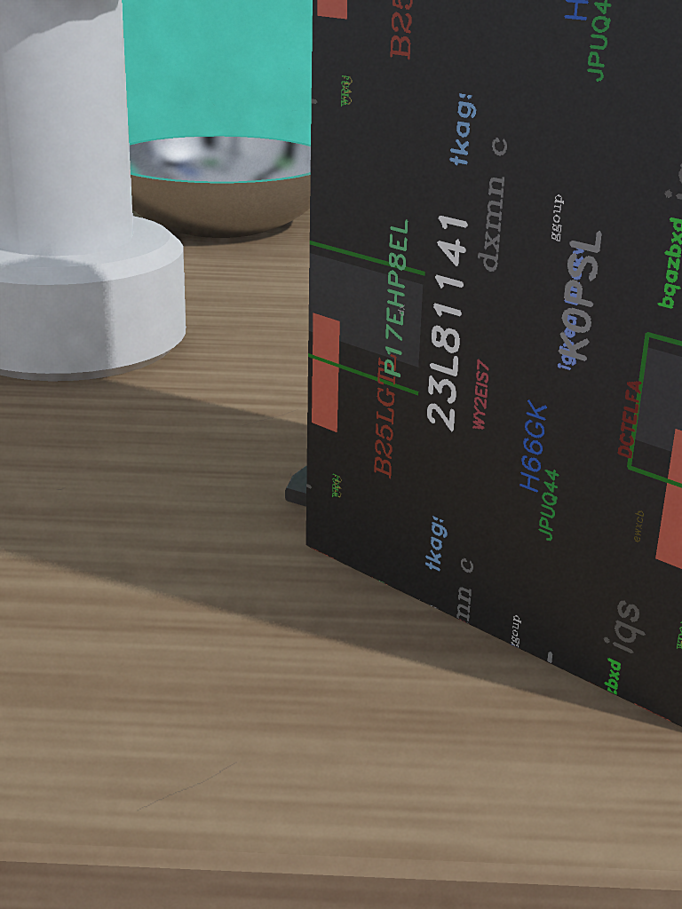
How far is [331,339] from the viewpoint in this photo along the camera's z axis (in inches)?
9.74

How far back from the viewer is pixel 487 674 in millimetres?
231

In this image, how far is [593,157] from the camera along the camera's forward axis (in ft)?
0.637

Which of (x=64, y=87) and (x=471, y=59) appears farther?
(x=64, y=87)

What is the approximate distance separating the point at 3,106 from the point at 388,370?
0.546ft

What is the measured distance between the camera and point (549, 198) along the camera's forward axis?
20.2 centimetres

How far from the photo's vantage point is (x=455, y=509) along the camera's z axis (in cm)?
23.8

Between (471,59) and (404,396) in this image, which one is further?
(404,396)

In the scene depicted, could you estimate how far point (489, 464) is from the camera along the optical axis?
0.229 m

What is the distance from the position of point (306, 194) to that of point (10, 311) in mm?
180

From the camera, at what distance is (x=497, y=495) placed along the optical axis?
0.230m

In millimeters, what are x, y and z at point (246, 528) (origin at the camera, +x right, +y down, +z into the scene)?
(-22, 17, 281)

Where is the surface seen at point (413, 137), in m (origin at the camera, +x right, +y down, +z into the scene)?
(0.013, -0.057, 0.218)

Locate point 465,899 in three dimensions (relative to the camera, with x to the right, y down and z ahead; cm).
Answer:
(1.9, 6.9, 18.7)

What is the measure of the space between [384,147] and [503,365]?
0.150ft

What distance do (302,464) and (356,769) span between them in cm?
11.9

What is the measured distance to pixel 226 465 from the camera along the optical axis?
31.1 centimetres

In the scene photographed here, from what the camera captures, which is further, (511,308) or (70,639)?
(70,639)

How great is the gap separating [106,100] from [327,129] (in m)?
0.138

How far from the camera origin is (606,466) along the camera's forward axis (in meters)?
0.211

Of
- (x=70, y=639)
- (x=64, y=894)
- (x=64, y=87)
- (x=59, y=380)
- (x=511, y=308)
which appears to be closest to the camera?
(x=64, y=894)

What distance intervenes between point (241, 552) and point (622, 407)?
0.101 meters

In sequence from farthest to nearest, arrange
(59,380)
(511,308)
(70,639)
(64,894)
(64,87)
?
(59,380)
(64,87)
(70,639)
(511,308)
(64,894)
